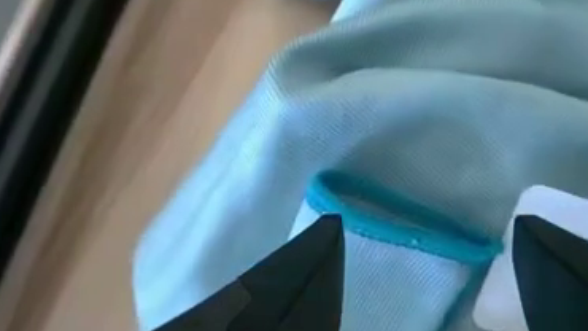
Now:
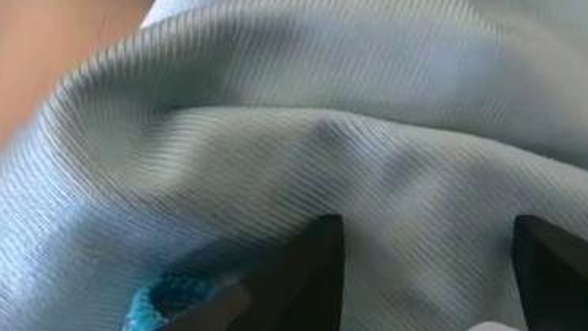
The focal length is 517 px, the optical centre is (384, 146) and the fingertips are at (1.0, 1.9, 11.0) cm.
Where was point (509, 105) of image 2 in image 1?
[566, 66]
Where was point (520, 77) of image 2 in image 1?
[574, 47]
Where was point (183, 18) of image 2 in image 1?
[351, 18]
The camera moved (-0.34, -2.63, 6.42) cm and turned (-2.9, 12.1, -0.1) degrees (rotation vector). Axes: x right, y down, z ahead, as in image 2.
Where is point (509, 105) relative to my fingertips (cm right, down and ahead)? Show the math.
Match in image 1: (566, 66)
Lens distortion: small
Without the rotation = (566, 66) rotated by (2.9, -12.1, 0.1) degrees = (451, 44)
Shift in y = 44 - 105 = -61 px
Pixels from centre = 44 - 146 = -102 px
Depth = (focal length * move down - pixels from centre * move ahead) / shift = (517 * (-2.63) - (-102) * 6.42) / (-61) = (-1359.71 - (-654.84)) / (-61) = -704.87 / (-61) = 11.6 cm
Right of the camera = (x - centre x) * depth / focal length = (509 - 384) * 11.6 / 517 = 2.8 cm
Down from the camera = (y - centre y) * depth / focal length = (105 - 146) * 11.6 / 517 = -0.9 cm
From the fingertips = (right, down, depth) - fingertips = (2.8, -0.9, 11.6) - (1.0, 1.9, 11.0) = (1.8, -2.8, 0.6) cm
Would closing now pinch that exact spot? no
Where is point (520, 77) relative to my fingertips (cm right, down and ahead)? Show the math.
Match in image 1: (574, 47)
Lens distortion: small
Without the rotation = (574, 47) rotated by (2.9, -12.1, 0.1) degrees = (459, 26)
Shift in x = 459 - 520 = -61 px
Pixels from centre = 459 - 384 = 75 px
Depth = (focal length * move right - pixels from centre * move ahead) / shift = (517 * (-0.34) - 75 * 6.42) / (-61) = (-175.78 - 481.5) / (-61) = -657.28 / (-61) = 10.8 cm
Right of the camera = (x - centre x) * depth / focal length = (520 - 384) * 10.8 / 517 = 2.8 cm
Down from the camera = (y - centre y) * depth / focal length = (77 - 146) * 10.8 / 517 = -1.4 cm
From the fingertips = (right, down, depth) - fingertips = (2.8, -1.4, 10.8) - (1.0, 1.9, 11.0) = (1.8, -3.3, -0.2) cm
Would closing now pinch that exact spot? no
